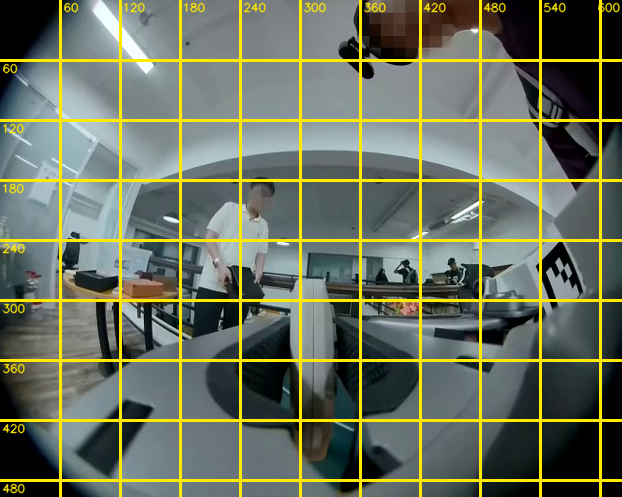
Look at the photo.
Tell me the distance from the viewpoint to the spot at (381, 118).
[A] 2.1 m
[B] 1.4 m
[B] 1.4 m
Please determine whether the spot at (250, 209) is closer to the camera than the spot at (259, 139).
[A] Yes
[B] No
[A] Yes
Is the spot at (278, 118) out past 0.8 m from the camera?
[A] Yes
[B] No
[A] Yes
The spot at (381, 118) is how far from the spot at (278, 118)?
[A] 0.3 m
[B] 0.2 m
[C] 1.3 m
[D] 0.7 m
[C] 1.3 m
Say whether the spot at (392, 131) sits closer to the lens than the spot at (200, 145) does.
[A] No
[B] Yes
[B] Yes
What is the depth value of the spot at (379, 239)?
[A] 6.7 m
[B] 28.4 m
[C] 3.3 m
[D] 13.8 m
[A] 6.7 m
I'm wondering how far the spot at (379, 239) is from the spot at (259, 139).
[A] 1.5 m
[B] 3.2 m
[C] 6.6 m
[C] 6.6 m
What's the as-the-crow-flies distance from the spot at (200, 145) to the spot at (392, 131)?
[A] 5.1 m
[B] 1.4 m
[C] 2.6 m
[C] 2.6 m
